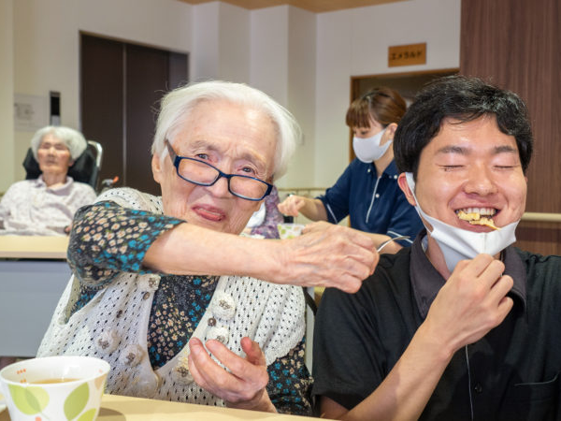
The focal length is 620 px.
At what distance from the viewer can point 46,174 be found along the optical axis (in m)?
4.14

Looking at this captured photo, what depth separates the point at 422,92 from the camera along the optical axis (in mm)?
1186

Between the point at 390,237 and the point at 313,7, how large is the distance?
201 inches

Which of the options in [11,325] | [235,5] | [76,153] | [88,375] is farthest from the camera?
[235,5]

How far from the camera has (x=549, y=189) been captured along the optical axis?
3170mm

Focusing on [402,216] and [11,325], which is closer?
[11,325]

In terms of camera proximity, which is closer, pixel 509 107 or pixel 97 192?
pixel 509 107

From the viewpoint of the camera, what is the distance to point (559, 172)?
3.13m

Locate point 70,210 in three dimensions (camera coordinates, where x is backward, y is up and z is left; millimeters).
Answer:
(-4021, -3, 1352)

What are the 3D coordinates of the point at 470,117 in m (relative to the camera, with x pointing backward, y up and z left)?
(-1.11, 0.17, -0.35)

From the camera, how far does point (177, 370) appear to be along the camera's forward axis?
110 centimetres

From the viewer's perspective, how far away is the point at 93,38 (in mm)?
6045

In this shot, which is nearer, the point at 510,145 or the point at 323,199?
the point at 510,145

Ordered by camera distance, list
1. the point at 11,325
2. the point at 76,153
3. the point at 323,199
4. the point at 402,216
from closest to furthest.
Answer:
the point at 11,325, the point at 402,216, the point at 323,199, the point at 76,153

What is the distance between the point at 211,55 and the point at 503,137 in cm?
599

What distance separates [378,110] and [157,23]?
162 inches

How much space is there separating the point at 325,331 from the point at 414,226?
1732 millimetres

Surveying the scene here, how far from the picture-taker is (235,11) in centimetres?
694

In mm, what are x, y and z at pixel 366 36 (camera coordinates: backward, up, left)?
(-7043, 1982, -989)

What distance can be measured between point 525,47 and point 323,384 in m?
2.75

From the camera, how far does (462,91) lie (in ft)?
3.73

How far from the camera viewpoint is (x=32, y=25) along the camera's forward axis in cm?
542

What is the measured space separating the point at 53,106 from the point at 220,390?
5277mm
